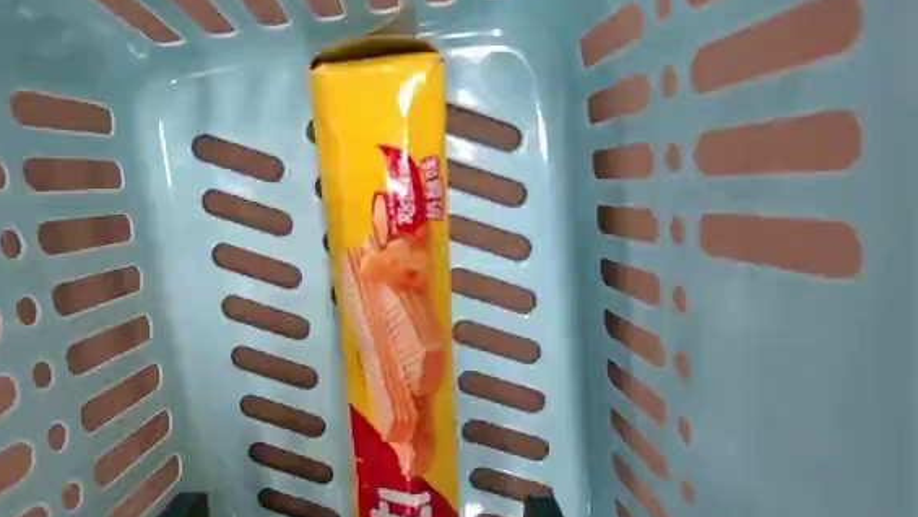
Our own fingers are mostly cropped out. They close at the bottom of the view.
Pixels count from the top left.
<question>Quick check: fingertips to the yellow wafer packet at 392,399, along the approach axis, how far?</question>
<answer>0.4 in</answer>
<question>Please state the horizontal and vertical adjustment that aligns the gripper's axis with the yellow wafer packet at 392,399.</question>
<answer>0.2 in to the right, 1.0 in up</answer>
